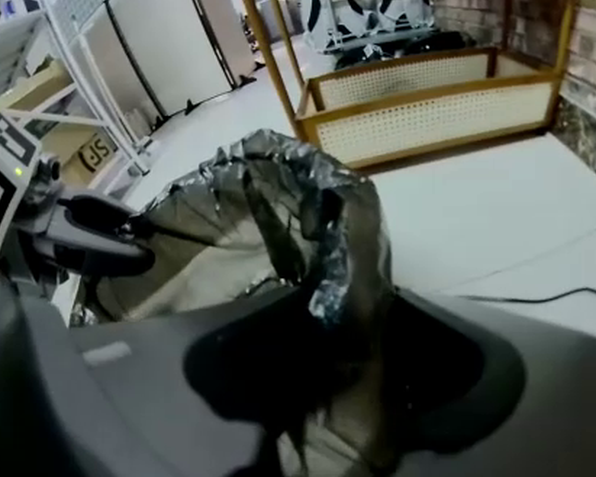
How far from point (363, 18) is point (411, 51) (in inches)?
16.70

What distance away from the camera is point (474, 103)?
289mm

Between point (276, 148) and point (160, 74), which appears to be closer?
point (276, 148)

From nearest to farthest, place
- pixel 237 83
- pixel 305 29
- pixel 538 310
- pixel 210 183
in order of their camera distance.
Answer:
pixel 210 183 → pixel 538 310 → pixel 305 29 → pixel 237 83

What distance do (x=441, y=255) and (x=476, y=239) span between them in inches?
2.82

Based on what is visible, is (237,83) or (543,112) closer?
(543,112)

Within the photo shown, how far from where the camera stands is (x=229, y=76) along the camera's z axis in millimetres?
1483

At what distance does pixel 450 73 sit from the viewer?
433mm

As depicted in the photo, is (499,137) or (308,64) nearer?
(499,137)

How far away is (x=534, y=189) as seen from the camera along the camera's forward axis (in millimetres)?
277

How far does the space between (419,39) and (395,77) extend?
30.8cm

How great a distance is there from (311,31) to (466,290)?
1.265 metres

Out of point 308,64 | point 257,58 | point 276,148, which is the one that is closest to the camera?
point 276,148

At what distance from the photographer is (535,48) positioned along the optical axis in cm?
21.3

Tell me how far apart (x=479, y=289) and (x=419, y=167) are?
0.996ft

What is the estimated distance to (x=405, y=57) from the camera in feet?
1.413

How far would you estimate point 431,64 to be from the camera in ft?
1.405

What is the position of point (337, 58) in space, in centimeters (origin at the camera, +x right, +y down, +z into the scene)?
(15.3, -88.0, 83.9)

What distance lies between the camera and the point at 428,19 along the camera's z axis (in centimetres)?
62.8

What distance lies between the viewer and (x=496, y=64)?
352 millimetres

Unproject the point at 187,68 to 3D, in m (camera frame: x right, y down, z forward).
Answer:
(-1.011, -1.321, 1.460)

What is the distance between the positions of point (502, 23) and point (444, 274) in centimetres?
82.0

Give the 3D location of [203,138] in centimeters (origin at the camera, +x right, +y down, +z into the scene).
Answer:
(-53.2, -51.0, 110.3)
